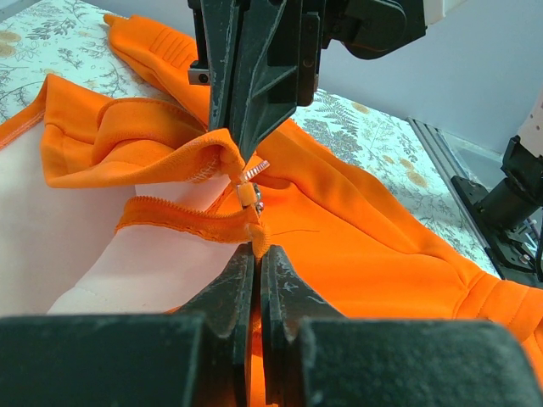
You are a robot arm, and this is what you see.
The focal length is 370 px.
Question: Checking: how far is point (x=24, y=68) from my camera right now?
Answer: 421 mm

Question: What's nearer the camera in this picture, point (x=408, y=65) or point (x=425, y=248)?
Answer: point (x=425, y=248)

Question: Could you estimate how far point (x=265, y=262) is from the camera?
Answer: 117 mm

Question: Range to point (x=501, y=153)?
Answer: 861 mm

Question: Looking at this photo, what's the depth of point (x=96, y=34)?
Answer: 551 mm

Question: So how far away from us is point (x=479, y=312) in this picture?
Answer: 368 mm

Question: how far point (x=408, y=65) from point (x=24, y=68)
Answer: 650 mm

